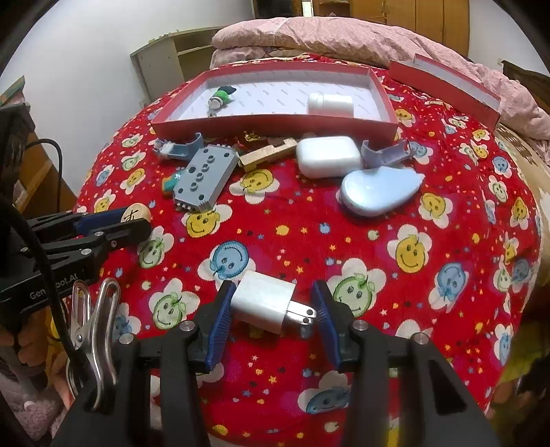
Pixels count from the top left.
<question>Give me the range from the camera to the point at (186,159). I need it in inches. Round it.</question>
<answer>8 inches</answer>
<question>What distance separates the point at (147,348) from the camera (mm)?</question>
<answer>62 millimetres</answer>
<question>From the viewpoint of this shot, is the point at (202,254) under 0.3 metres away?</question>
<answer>yes</answer>
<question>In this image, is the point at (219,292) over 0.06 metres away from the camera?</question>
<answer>yes</answer>
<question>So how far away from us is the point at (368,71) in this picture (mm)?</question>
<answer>232 millimetres</answer>
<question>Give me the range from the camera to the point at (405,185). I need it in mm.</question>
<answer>144 millimetres</answer>
